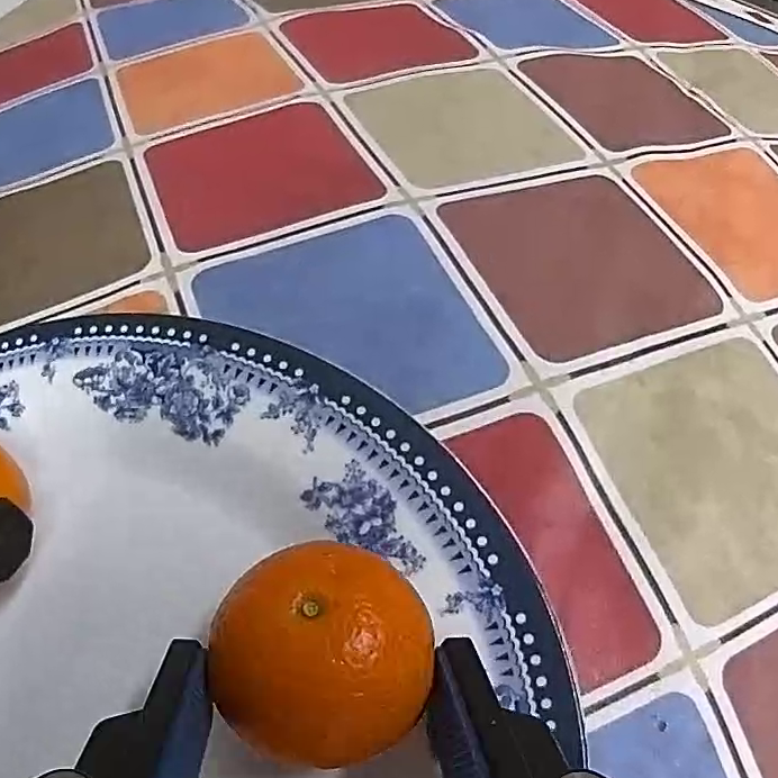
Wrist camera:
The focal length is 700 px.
[request] Please work out how wide the small orange at [318, 639] is. Report lengths in metres. Digits only.
[reply] 0.036
